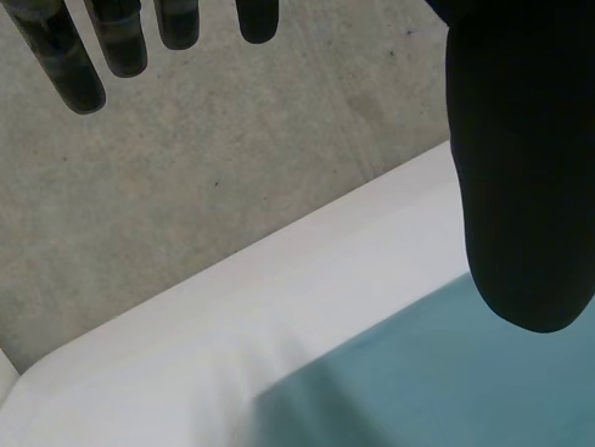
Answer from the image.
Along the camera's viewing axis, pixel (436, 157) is 68 centimetres out.
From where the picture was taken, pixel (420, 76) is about 71 centimetres away.
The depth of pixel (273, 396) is 32 centimetres.
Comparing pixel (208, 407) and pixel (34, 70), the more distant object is pixel (34, 70).
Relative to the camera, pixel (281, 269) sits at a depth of 54 centimetres.
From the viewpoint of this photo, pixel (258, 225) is 69 centimetres away.
